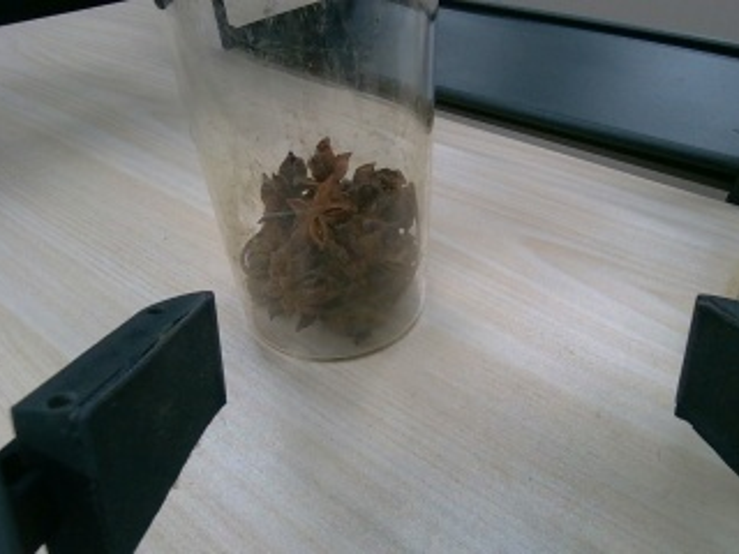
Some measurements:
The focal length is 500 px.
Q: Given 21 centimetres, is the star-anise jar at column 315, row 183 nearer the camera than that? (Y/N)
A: Y
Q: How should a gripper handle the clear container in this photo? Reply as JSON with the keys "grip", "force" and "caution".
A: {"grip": "close the jaws around opposite sides of the cylindrical wall", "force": "gentle but firm", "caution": "keep it upright and avoid knocking it, as the wall may be breakable and the contents could spill"}
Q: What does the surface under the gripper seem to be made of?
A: It seems to be pale wood or a wood-look laminate.
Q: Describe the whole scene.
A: A clear cylindrical container partly filled with dried brown star anise stands on a pale, wood-grained surface. Two dark gripper jaws reach in from the left and right edges of the view. A dark, panel-like object runs along the back of the surface.
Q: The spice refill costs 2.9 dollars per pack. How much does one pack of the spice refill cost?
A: 2.9 dollars
